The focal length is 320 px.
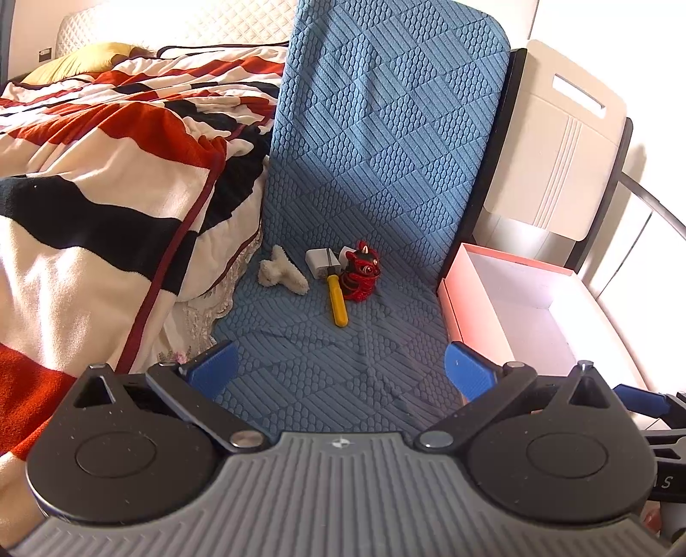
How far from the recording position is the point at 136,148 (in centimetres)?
35.6

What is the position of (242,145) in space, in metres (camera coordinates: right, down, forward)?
(-0.179, -0.225, 0.524)

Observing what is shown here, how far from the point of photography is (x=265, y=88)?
79.7cm

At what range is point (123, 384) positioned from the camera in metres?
0.077

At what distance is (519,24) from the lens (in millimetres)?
1077

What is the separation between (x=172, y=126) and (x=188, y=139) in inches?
1.63

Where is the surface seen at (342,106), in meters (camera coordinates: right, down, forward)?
(-0.001, -0.271, 0.477)

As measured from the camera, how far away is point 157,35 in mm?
1114

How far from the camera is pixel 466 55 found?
411 millimetres

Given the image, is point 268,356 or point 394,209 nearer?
point 268,356

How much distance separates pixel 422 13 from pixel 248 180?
410mm

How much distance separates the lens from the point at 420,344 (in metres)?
0.518

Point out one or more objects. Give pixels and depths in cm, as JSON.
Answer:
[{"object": "yellow-handled screwdriver", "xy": [337, 300], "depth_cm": 53.5}]

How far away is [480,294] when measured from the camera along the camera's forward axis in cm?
46.8

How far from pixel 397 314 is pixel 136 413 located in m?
0.523

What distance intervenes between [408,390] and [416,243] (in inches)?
11.24

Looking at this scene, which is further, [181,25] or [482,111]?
[181,25]
